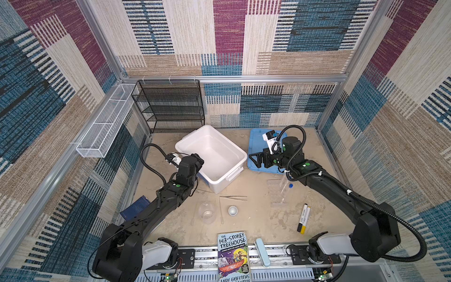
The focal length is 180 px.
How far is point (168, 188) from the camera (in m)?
0.60
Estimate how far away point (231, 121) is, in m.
1.23
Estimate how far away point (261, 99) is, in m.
1.11
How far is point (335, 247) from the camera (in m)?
0.58
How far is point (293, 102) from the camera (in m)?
1.14
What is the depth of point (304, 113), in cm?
120.7
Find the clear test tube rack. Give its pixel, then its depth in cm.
(278, 197), 90.9 cm
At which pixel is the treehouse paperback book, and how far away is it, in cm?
(232, 243), 75.8 cm
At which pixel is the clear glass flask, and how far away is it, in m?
(207, 212), 0.885 m
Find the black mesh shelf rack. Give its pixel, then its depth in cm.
(160, 102), 110.6 cm
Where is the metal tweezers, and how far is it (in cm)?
(235, 197), 91.8 cm
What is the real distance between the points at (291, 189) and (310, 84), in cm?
63.4
